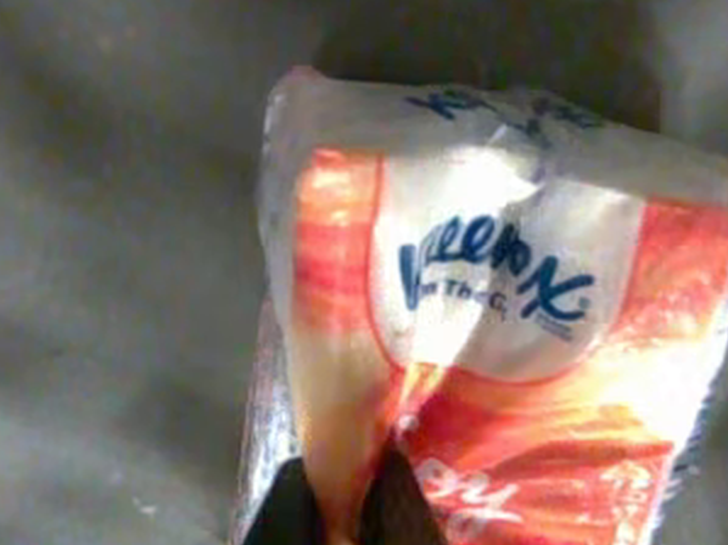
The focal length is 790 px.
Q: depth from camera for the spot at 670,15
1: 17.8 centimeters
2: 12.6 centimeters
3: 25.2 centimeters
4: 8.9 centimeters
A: 4
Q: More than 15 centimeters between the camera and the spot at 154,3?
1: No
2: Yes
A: 1
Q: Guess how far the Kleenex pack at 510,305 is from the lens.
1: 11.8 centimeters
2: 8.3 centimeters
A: 2
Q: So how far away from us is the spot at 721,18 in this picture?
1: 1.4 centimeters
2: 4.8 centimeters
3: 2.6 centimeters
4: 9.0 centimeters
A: 4
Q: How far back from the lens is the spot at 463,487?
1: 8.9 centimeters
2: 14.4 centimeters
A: 1
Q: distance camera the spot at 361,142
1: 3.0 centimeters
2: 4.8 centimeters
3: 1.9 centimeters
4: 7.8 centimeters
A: 4
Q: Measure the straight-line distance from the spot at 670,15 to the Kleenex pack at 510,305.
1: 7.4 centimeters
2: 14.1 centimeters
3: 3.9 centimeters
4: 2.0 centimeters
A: 3
